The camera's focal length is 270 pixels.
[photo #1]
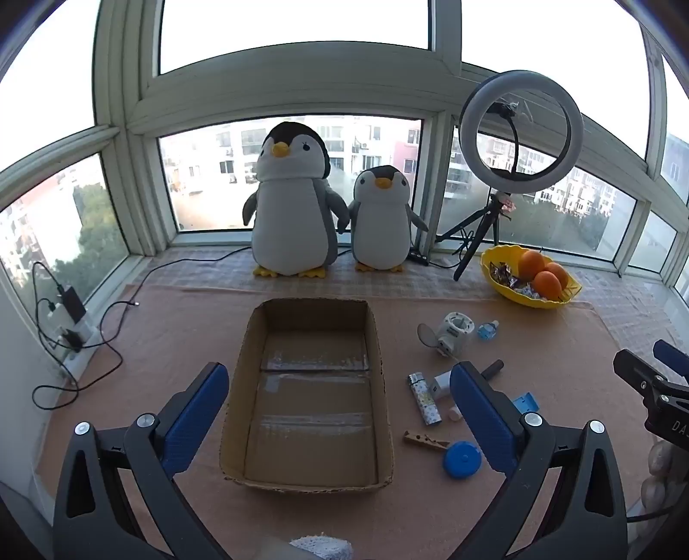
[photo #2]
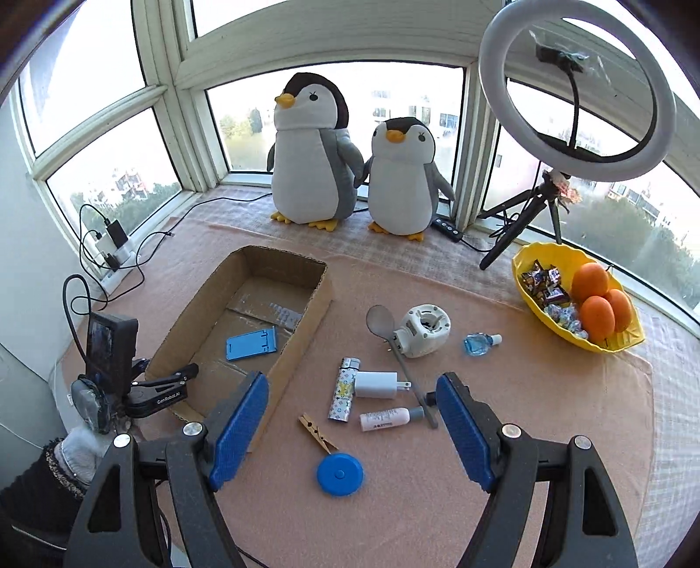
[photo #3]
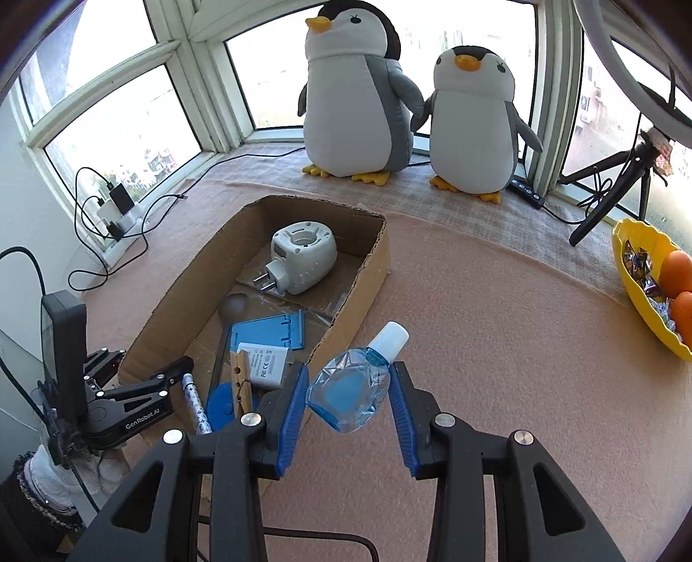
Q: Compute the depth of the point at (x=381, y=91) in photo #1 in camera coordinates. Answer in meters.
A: 0.382 metres
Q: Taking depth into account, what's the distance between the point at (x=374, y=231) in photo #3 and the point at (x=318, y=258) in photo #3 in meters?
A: 0.058 metres
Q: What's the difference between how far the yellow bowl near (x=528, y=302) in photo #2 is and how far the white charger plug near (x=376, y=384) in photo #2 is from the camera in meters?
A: 0.047 metres
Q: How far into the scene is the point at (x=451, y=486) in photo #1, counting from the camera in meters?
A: 0.226 metres
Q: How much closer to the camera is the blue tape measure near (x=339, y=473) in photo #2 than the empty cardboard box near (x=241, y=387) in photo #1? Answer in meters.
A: 0.043 metres
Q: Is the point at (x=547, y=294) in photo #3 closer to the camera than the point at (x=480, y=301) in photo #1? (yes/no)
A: yes
